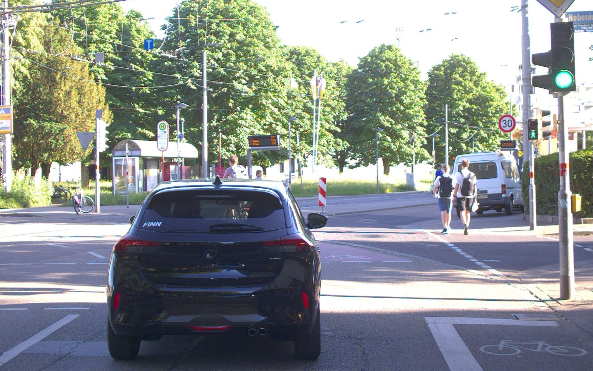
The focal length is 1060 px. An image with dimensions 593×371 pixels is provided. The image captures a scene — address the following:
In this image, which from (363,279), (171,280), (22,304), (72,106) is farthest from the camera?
(72,106)

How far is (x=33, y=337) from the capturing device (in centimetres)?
959

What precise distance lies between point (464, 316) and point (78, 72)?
4569cm

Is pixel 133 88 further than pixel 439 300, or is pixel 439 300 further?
pixel 133 88

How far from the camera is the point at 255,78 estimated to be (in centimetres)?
6617

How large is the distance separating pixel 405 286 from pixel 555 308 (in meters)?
2.50

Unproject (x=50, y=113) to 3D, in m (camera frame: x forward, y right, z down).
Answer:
(55.33, -12.74, -3.53)

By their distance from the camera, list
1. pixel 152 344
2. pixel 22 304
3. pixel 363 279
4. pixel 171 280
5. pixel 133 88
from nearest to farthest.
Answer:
pixel 171 280
pixel 152 344
pixel 22 304
pixel 363 279
pixel 133 88

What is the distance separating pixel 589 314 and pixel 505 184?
24.8 m

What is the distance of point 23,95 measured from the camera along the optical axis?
5401 centimetres

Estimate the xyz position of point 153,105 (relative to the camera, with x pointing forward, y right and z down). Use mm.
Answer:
(79575, -10577, -5664)

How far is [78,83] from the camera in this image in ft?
178

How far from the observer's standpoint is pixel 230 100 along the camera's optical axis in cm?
6788

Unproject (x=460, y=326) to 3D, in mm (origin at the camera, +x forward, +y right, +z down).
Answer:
(10563, 1651, 1429)

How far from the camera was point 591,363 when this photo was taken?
8.53 metres

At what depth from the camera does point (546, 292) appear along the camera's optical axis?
1358cm

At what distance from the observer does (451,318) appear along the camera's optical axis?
11.1 meters

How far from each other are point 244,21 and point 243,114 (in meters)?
5.84

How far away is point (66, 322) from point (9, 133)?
44405mm

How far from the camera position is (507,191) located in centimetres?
3597

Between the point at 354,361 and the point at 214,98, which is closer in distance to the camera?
the point at 354,361

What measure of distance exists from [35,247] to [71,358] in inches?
499

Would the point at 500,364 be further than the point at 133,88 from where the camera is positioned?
No
